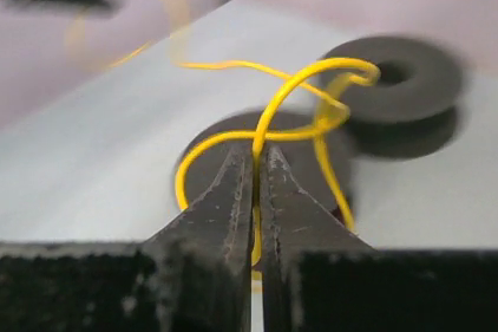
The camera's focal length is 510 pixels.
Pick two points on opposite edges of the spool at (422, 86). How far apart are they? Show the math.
Real span ~ 15.2 cm
Opposite edges: (351, 109), (464, 74)
Apparent span = sqrt((464 - 351)**2 + (109 - 74)**2) = 118 px
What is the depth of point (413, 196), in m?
0.573
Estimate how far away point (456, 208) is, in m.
0.554
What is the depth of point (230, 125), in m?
0.623
